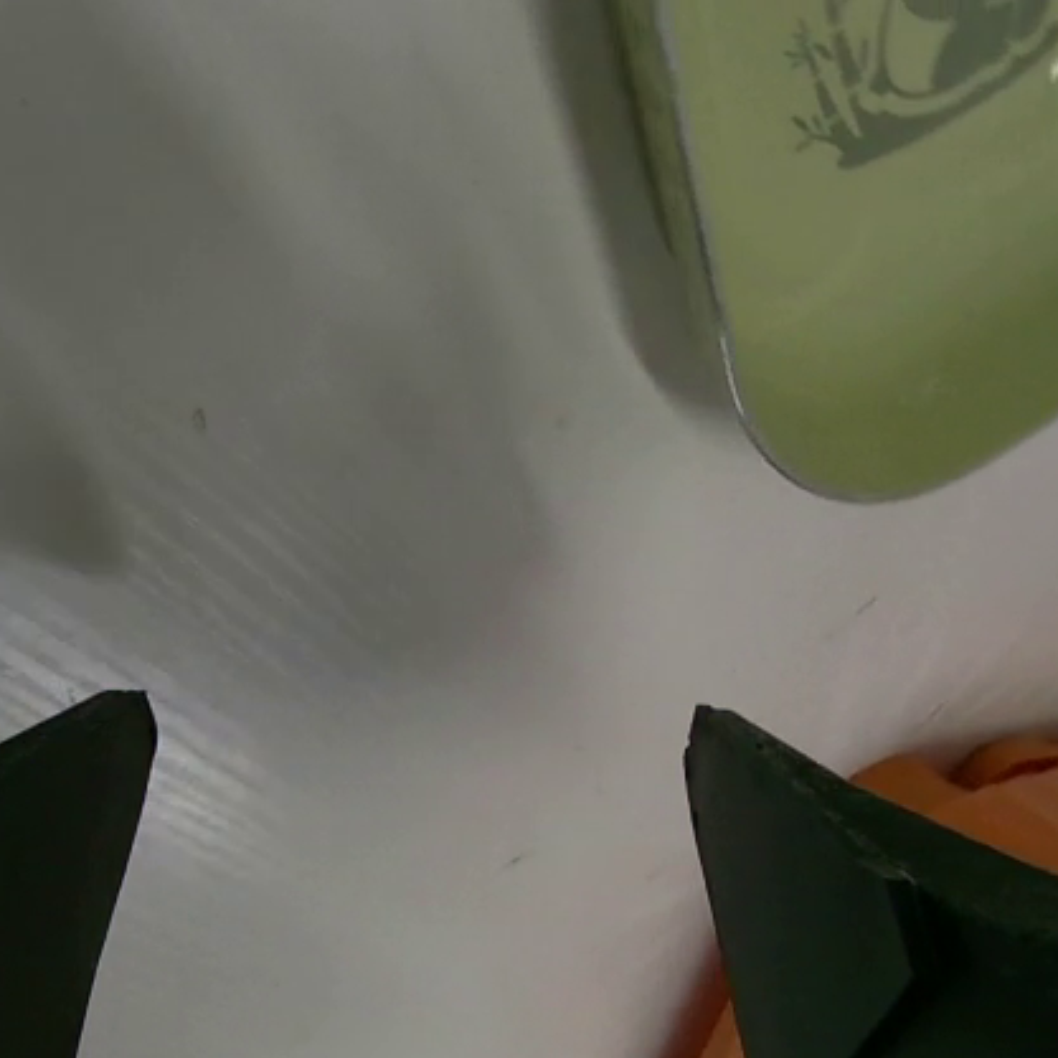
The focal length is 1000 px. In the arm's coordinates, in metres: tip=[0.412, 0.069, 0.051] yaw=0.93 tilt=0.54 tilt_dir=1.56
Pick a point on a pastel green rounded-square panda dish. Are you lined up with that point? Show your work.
Pastel green rounded-square panda dish: pixel (950, 206)
Going straight down, the gripper lands at: (328, 601)
Gap right in the image ~ 0.126 m
Gap up in the image ~ 0.057 m
Image right, in the arm's axes = (cos(yaw), sin(yaw)) = (cos(0.93), sin(0.93)) = (0.598, 0.802)
Image up, in the arm's axes = (-sin(yaw), cos(yaw)) = (-0.802, 0.598)
Move = gap right * image right + gap up * image up = 0.126 * (0.598, 0.802) + 0.057 * (-0.802, 0.598) = (0.030, 0.135) m
New position = tip + move = (0.412, 0.069) + (0.030, 0.135) = (0.442, 0.204) m
Length of the move = sqrt(0.030**2 + 0.135**2) = 0.138 m
Lined up (within 0.02 m)? 0.138 >= 0.02, so no
